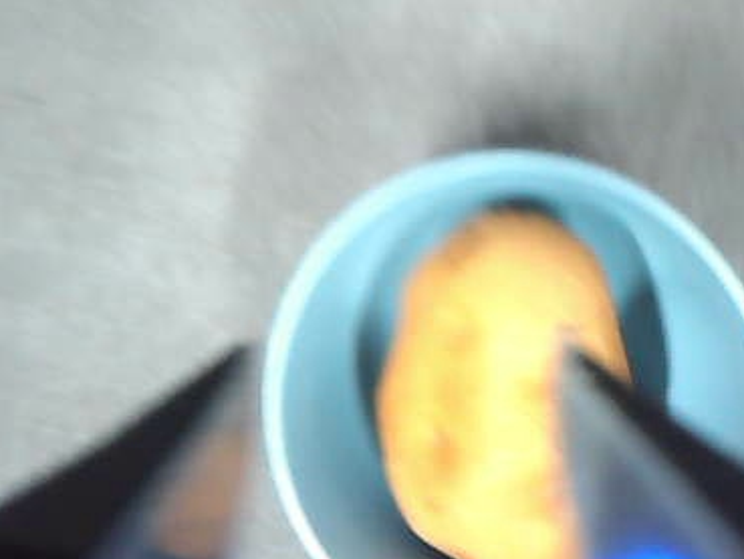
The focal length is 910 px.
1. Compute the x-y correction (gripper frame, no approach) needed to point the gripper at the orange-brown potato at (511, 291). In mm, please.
22 to the right / 27 down
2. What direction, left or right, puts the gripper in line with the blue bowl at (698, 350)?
right
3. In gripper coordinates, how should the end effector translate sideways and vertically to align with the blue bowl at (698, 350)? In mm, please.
71 to the right / 48 down
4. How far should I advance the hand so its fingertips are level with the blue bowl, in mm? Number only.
82
